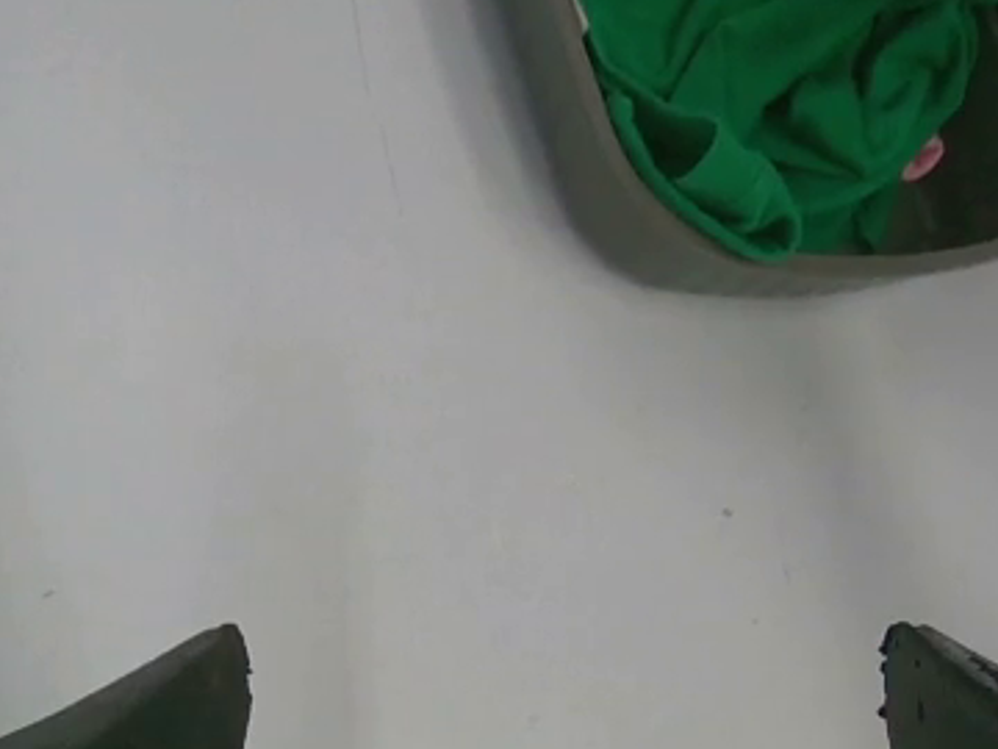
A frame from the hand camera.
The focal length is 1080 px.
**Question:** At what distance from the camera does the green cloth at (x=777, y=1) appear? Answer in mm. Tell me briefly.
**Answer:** Depth: 464 mm.

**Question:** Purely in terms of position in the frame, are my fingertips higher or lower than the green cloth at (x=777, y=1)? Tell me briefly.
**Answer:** The fingertips are lower in the frame.

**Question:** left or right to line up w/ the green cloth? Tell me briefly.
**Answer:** My answer: right.

